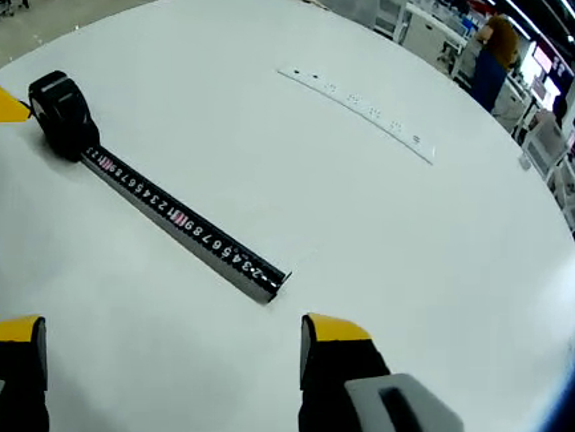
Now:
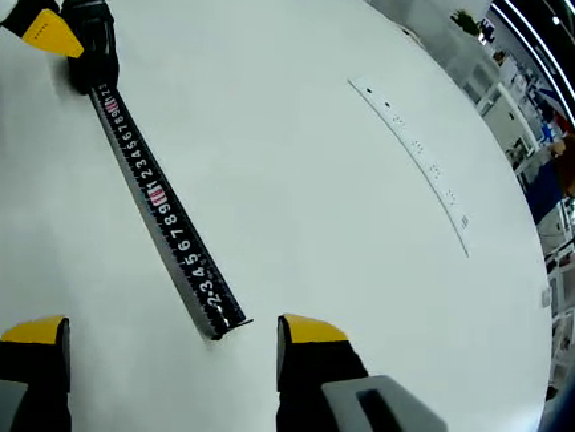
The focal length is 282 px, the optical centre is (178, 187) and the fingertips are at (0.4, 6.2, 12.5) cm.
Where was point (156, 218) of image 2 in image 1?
[187, 234]
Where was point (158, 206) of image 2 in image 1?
[184, 225]
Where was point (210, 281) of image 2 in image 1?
[247, 261]
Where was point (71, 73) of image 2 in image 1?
[51, 145]
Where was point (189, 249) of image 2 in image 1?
[221, 245]
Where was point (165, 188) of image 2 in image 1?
[182, 209]
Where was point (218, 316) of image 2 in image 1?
[266, 283]
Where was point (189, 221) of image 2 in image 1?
[212, 225]
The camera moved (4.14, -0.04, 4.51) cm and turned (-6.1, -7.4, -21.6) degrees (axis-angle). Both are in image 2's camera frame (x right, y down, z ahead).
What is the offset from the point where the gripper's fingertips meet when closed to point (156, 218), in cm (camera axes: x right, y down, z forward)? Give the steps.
Same point in image 1: (187, 234)
Lens distortion: small
Corrected for the turn = (187, 234) rotated by (6.1, 7.4, 21.6) degrees = (210, 211)
Disparity in x = 210 - 156 = 54 px
Pixels from centre = 210 - 178 = 32 px
Depth = (focal length × move right - pixels from centre × move ahead) / disparity = (282 × 4.14 - 32 × 4.51) / 54 = (1167.48 - 144.32) / 54 = 1023.16 / 54 = 18.9 cm
Right of the camera = (x - centre x) × depth / focal length = (156 - 178) × 18.9 / 282 = -1.5 cm
Down from the camera = (y - centre y) × depth / focal length = (218 - 187) × 18.9 / 282 = 2.1 cm
From the fingertips = (right, down, depth) - fingertips = (-1.5, 2.1, 18.9) - (0.4, 6.2, 12.5) = (-1.9, -4.1, 6.4) cm
Between the fingers? no
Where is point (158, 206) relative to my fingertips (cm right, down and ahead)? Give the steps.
Same point in image 1: (184, 225)
Lens distortion: small
Corrected for the turn = (184, 225) rotated by (6.1, 7.4, 21.6) degrees = (211, 202)
Disparity in x = 211 - 158 = 53 px
Pixels from centre = 211 - 178 = 33 px
Depth = (focal length × move right - pixels from centre × move ahead) / disparity = (282 × 4.14 - 33 × 4.51) / 53 = (1167.48 - 148.83) / 53 = 1018.65 / 53 = 19.2 cm
Right of the camera = (x - centre x) × depth / focal length = (158 - 178) × 19.2 / 282 = -1.4 cm
Down from the camera = (y - centre y) × depth / focal length = (206 - 187) × 19.2 / 282 = 1.3 cm
From the fingertips = (right, down, depth) - fingertips = (-1.4, 1.3, 19.2) - (0.4, 6.2, 12.5) = (-1.8, -4.9, 6.7) cm
Between the fingers? no
